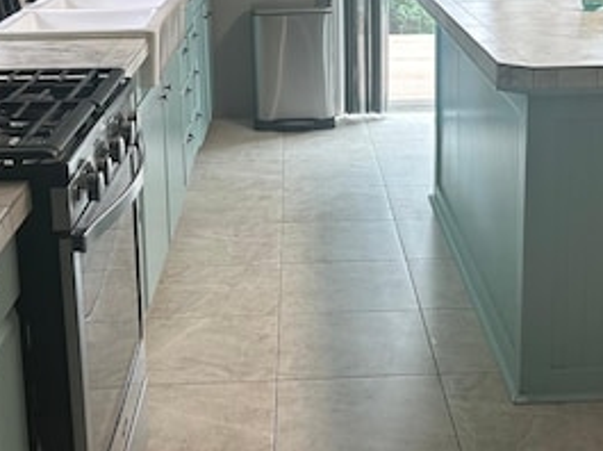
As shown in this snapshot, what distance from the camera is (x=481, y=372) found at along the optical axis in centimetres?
311

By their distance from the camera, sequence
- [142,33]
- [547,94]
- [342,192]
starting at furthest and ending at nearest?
[342,192] → [142,33] → [547,94]

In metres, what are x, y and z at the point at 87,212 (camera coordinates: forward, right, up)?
(1.93, -0.37, 0.02)

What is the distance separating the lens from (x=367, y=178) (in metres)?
4.98

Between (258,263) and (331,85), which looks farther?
(331,85)

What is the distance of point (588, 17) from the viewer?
3360 millimetres

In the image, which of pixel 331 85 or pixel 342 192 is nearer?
pixel 342 192

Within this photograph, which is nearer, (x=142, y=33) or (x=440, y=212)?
(x=142, y=33)

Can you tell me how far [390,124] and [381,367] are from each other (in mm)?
2963

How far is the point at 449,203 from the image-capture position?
419 cm

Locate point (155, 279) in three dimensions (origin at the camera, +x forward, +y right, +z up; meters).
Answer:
(3.64, -0.47, -0.17)

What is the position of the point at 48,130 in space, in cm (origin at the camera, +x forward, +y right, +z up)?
(192, -44, 17)

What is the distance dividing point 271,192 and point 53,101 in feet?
8.72

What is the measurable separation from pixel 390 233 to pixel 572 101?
1673 millimetres

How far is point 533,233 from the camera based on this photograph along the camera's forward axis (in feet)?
9.12

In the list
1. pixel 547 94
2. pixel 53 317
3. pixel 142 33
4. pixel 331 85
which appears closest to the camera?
pixel 53 317

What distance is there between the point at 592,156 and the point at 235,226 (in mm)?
1942

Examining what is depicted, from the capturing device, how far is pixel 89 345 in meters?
1.96

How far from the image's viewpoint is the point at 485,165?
335 centimetres

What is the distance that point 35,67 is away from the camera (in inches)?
104

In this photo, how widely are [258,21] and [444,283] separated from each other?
2438 mm

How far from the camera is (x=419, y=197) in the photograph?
4.71 m

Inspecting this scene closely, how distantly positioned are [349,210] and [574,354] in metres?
1.77
